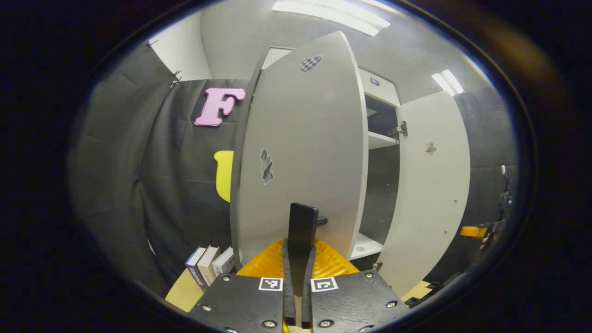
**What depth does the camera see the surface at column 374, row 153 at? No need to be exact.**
Roughly 58 centimeters.

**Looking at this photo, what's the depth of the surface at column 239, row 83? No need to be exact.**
Roughly 90 centimeters.

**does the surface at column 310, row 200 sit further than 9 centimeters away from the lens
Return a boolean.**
True

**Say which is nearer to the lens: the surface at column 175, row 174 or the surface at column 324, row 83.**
The surface at column 324, row 83.

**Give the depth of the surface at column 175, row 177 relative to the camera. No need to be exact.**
Roughly 63 centimeters.

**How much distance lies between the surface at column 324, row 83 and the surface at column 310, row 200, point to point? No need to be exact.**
Roughly 18 centimeters.

